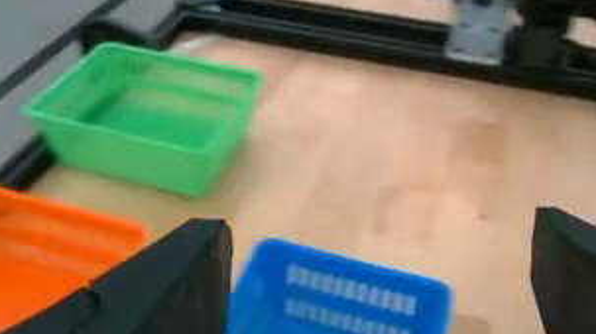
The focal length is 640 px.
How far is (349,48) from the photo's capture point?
0.635m

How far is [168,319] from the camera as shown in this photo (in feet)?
0.249

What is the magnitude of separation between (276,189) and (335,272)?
136 millimetres

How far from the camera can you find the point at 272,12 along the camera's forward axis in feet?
2.255

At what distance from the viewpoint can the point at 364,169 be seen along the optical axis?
0.509 m

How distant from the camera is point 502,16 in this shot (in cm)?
65.1

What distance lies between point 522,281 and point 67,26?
2290 mm

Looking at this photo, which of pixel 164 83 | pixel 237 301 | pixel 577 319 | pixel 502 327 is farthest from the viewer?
pixel 164 83

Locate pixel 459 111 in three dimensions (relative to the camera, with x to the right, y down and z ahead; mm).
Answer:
(146, -51, 571)

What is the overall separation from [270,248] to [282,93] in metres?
0.248

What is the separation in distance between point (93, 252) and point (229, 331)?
0.114 meters

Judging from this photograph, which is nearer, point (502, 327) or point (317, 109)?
point (502, 327)

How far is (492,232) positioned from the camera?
0.456m

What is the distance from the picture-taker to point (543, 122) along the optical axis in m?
0.558

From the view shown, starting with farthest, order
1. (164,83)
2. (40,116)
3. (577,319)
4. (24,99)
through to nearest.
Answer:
(24,99)
(164,83)
(40,116)
(577,319)

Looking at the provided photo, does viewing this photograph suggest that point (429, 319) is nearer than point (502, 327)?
Yes

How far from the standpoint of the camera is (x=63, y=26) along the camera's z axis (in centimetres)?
238.5

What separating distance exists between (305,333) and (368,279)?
5.8 cm

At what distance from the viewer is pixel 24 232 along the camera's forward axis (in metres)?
0.415

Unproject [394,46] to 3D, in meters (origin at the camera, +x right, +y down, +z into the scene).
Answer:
(0.096, -0.121, 0.625)

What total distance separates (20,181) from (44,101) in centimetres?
6.2

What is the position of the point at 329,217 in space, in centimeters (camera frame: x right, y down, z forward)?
(2.3, 3.6, 46.8)

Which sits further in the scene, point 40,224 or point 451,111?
point 451,111
